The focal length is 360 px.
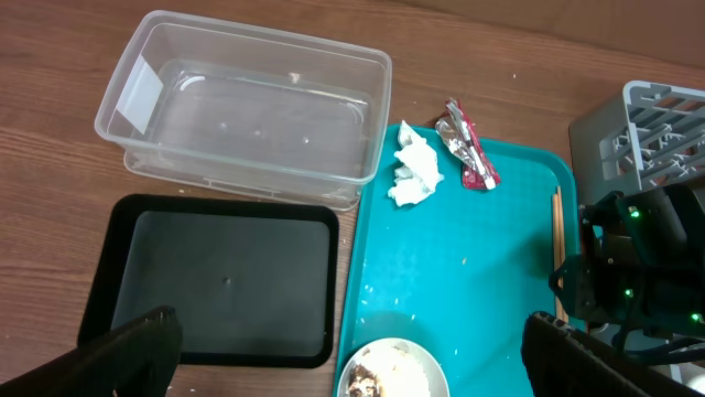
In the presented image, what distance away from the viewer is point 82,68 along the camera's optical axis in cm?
52.1

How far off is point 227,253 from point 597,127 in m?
0.54

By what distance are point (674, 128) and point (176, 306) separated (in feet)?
2.46

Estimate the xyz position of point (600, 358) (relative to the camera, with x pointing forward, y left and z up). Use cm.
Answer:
(6.8, -4.7, -3.1)

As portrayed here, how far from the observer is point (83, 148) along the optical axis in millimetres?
480

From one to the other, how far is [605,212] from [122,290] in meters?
0.55

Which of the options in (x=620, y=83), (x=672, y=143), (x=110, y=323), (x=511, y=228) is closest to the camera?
(x=110, y=323)

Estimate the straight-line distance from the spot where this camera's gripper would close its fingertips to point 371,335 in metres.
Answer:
0.36

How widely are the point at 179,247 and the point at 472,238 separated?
1.254ft

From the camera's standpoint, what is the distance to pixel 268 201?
47.9 centimetres

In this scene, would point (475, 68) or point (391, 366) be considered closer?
point (391, 366)

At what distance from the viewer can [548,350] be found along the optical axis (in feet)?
0.28

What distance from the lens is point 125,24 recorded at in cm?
55.4

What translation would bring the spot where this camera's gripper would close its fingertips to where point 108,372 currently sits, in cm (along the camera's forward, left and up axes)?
(-2.7, 4.6, 0.1)

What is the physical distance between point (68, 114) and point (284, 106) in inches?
11.78

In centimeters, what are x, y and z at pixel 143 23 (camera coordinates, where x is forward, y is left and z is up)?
(43.2, 25.5, 21.4)

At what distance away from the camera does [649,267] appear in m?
0.30

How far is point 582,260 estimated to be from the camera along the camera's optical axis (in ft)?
1.19

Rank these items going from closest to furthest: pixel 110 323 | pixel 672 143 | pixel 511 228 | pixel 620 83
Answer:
pixel 110 323, pixel 511 228, pixel 672 143, pixel 620 83

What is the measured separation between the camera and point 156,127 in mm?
492

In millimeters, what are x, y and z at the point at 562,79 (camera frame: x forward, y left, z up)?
(598, -352, 202)

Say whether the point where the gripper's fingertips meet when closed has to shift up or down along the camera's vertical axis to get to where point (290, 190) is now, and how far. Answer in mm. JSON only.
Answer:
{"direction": "up", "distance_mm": 46}

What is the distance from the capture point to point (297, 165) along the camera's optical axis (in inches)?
19.67

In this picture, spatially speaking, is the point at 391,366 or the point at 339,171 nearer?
the point at 391,366

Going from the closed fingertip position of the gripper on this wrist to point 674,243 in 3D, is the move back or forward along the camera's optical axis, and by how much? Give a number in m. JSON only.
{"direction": "forward", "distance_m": 0.174}

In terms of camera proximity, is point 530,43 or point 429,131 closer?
point 429,131

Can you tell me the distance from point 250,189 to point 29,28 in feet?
1.42
